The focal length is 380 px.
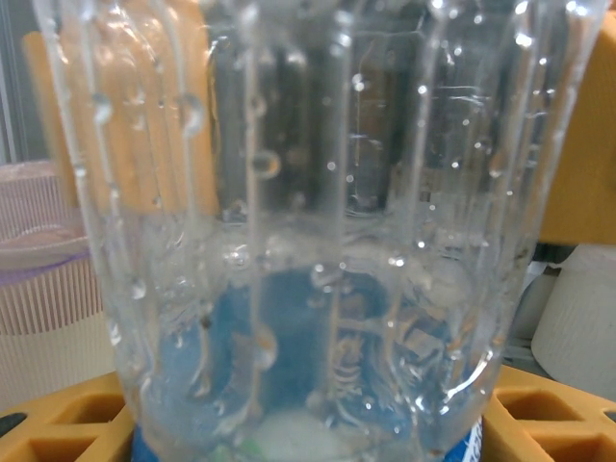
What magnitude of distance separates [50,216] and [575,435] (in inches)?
26.12

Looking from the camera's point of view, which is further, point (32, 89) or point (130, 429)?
point (32, 89)

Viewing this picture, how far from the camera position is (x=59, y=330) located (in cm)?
40.0

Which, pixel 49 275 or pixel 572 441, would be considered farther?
pixel 49 275

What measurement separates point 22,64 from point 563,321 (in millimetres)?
1005

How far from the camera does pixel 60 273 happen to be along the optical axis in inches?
14.56

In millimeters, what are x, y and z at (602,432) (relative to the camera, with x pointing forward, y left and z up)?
(57, -45, -31)

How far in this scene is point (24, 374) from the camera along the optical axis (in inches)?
15.97

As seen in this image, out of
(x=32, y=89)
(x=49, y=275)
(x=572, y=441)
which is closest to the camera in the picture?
(x=572, y=441)

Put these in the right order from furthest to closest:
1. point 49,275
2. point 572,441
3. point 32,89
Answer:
point 32,89, point 49,275, point 572,441

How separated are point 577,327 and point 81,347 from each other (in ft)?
2.142

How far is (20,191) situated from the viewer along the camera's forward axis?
0.523 m

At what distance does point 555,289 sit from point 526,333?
0.388ft

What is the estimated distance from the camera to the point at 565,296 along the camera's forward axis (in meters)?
0.566

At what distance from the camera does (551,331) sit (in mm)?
583

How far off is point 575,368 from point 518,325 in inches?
6.23

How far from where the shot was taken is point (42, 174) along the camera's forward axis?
540 millimetres

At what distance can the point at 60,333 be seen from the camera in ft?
1.317

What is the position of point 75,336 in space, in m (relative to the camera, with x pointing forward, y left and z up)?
(0.416, 0.253, -0.117)

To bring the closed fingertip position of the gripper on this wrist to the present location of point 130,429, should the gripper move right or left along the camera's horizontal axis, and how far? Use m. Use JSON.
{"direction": "left", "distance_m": 0.031}

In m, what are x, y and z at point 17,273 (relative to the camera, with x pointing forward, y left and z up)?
(0.345, 0.263, -0.039)

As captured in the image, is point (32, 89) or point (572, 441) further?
point (32, 89)

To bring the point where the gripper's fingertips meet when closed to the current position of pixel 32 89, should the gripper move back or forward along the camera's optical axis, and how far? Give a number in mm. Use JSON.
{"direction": "forward", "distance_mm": 610}

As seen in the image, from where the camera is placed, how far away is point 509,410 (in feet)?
0.231

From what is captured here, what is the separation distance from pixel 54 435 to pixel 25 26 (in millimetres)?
848

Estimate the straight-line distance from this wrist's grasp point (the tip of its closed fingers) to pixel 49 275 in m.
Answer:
0.367

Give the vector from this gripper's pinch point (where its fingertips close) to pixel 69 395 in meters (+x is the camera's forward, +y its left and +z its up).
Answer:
(-0.022, 0.046, 0.004)
